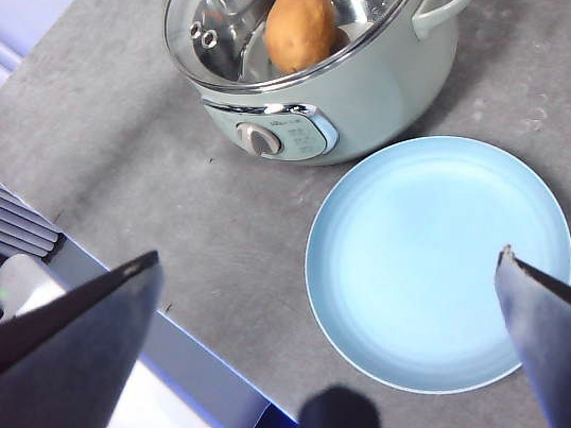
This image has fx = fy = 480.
sideways offset the plate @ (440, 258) vs gripper
right: 0.087 metres
How far does the arm still need to advance before the fingertips are even with the plate?
0.211 metres
